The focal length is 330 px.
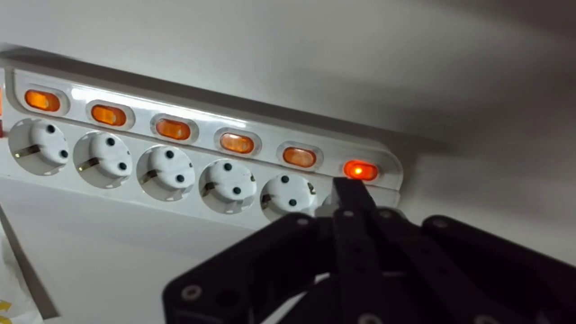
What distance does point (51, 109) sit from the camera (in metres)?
0.211

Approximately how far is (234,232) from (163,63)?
0.143 m

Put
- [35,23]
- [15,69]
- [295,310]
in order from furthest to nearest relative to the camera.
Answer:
1. [35,23]
2. [15,69]
3. [295,310]

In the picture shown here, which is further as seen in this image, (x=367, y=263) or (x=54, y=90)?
(x=54, y=90)

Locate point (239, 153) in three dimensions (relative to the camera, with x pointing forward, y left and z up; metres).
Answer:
(0.217, 0.033, 0.007)

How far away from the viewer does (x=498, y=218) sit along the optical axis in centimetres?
27.0

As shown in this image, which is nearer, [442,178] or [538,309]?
[538,309]

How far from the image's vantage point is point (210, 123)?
0.213 m

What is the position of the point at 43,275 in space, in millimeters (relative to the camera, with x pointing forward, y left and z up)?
(293, 218, -99)

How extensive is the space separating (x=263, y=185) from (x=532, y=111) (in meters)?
0.203

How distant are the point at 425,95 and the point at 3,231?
0.356m

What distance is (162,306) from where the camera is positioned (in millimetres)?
79

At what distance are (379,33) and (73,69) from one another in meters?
0.219

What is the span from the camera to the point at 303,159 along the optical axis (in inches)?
8.56

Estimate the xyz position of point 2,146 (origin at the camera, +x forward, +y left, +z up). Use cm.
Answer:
(21.6, 18.7, 1.1)

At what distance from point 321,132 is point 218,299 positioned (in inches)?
6.21

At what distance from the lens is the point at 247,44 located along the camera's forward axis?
23.1 centimetres

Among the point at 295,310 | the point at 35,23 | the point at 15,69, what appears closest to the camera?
the point at 295,310

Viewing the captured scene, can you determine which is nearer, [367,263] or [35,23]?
[367,263]

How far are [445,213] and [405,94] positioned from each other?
0.345 feet

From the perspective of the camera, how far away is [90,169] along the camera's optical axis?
9.07 inches

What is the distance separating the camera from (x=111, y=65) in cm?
23.7

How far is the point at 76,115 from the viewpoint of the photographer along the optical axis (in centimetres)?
21.4
